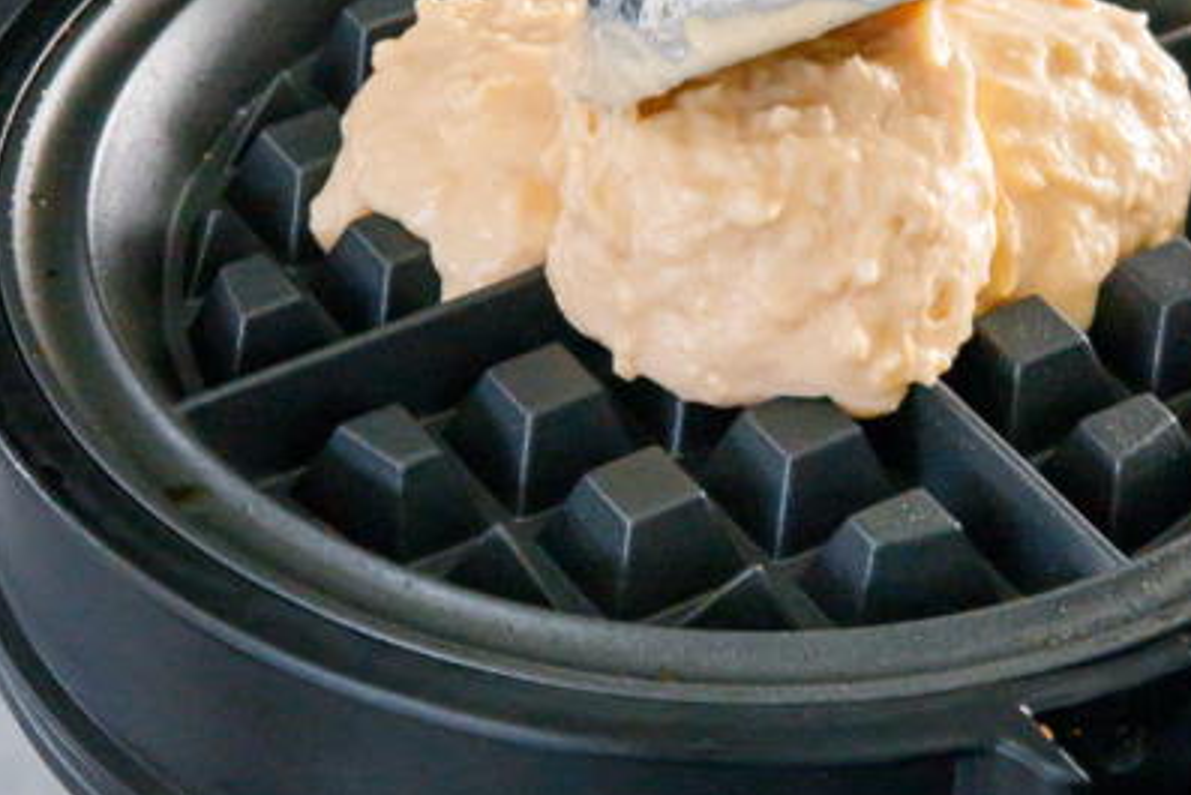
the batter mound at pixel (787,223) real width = 73mm
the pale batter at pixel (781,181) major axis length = 142mm
